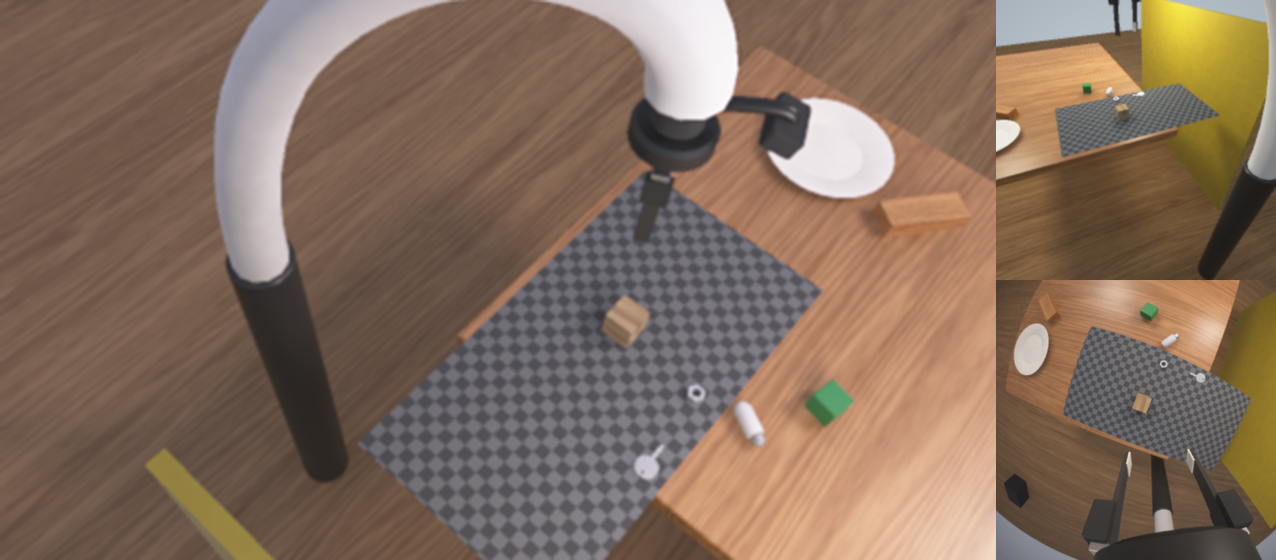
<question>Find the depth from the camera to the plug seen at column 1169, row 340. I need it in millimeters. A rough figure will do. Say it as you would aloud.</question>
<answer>Three hundred forty-nine millimetres</answer>
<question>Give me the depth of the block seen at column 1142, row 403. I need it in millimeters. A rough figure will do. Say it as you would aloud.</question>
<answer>Three hundred eighty-seven millimetres</answer>
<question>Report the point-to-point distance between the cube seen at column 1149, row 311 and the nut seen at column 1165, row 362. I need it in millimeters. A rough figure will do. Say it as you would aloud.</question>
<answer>One hundred fifty-three millimetres</answer>
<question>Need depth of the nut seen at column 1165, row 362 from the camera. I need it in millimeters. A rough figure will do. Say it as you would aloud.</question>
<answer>Three hundred seventy-eight millimetres</answer>
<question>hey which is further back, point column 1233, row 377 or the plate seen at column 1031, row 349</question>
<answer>Point column 1233, row 377</answer>
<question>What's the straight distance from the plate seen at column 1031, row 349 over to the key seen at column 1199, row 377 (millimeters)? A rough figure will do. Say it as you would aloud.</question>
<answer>Five hundred eighty-five millimetres</answer>
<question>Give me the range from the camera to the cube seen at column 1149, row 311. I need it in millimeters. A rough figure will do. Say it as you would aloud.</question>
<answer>Three hundred eighteen millimetres</answer>
